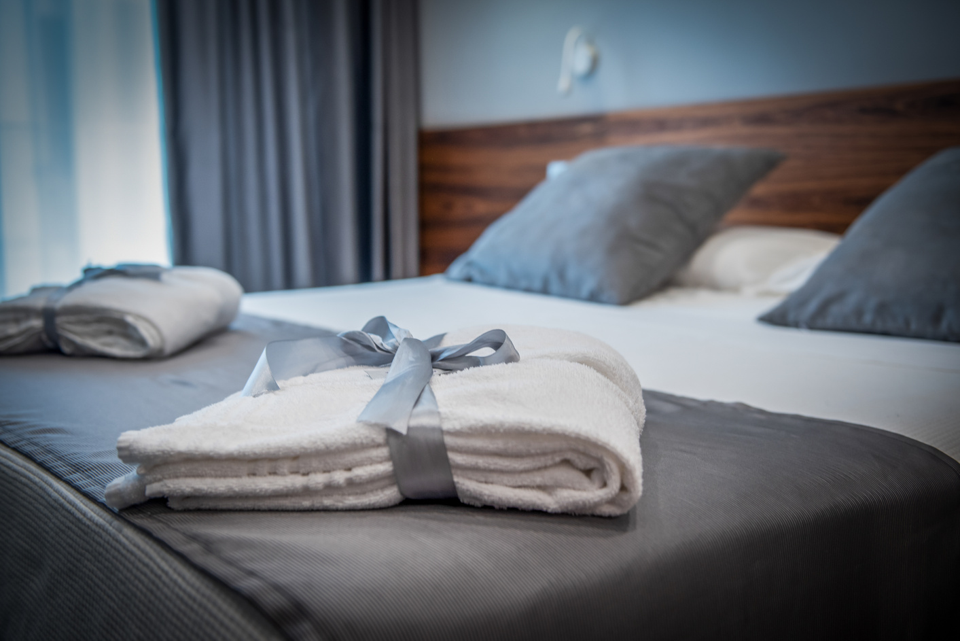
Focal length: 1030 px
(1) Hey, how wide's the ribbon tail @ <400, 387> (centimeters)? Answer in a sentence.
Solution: The estimated width of the ribbon tail @ <400, 387> is 3.6 cm.
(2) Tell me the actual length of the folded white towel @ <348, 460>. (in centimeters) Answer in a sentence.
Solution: The longest side of the folded white towel @ <348, 460> is approximately 33.3 cm.
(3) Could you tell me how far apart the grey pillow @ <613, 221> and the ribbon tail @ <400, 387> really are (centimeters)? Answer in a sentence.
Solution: A string stretched from the grey pillow @ <613, 221> to the ribbon tail @ <400, 387> would measure 98.5 cm.
